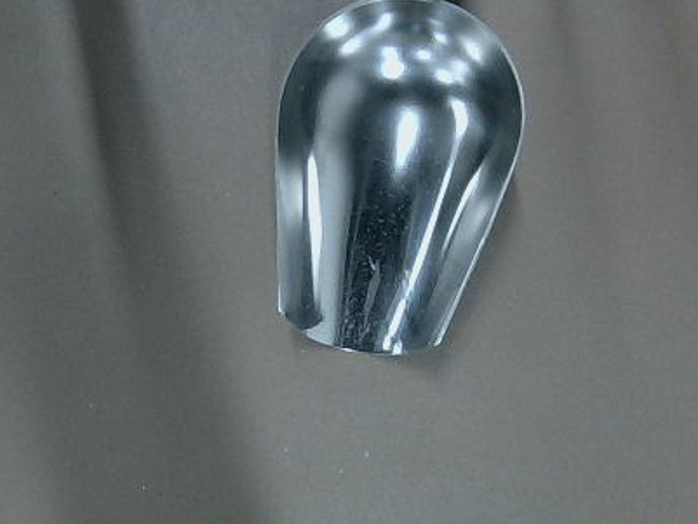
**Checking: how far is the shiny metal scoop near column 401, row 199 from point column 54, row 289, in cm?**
About 15.9 cm, straight-line.

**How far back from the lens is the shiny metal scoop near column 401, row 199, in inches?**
Around 13.1 in.

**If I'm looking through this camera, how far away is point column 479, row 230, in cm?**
33.7 cm from the camera.

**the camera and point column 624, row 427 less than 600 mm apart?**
yep

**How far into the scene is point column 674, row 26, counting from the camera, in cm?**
Looks like 35.9 cm.

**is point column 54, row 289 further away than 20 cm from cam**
yep

